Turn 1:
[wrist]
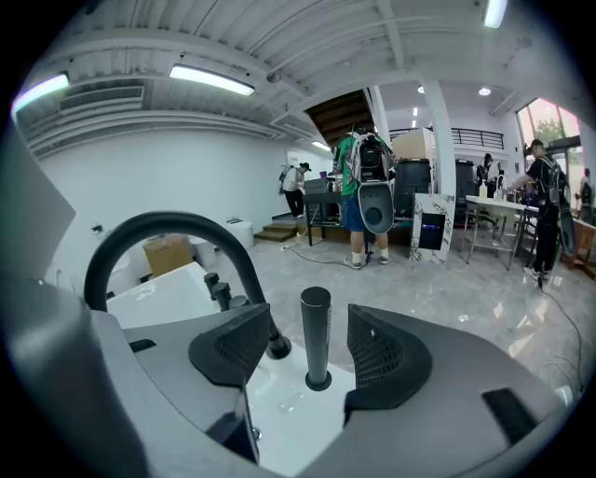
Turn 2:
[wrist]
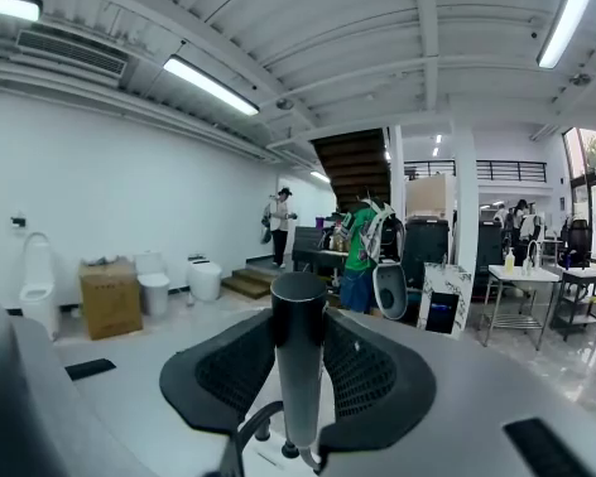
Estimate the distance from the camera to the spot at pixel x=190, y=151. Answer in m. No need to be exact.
2.7 m.
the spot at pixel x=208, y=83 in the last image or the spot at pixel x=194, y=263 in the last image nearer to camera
The spot at pixel x=208, y=83 in the last image.
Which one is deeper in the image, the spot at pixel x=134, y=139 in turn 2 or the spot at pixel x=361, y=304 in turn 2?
The spot at pixel x=134, y=139 in turn 2.
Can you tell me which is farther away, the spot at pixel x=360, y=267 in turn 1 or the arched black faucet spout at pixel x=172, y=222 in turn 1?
The spot at pixel x=360, y=267 in turn 1.
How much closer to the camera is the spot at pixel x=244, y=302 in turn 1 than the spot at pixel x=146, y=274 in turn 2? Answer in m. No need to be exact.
1.8 m.
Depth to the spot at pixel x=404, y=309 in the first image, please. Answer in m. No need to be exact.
0.9 m.
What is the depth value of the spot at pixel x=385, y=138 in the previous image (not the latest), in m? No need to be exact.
2.0 m.
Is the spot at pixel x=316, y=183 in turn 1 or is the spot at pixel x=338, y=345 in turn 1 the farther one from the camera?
The spot at pixel x=316, y=183 in turn 1.
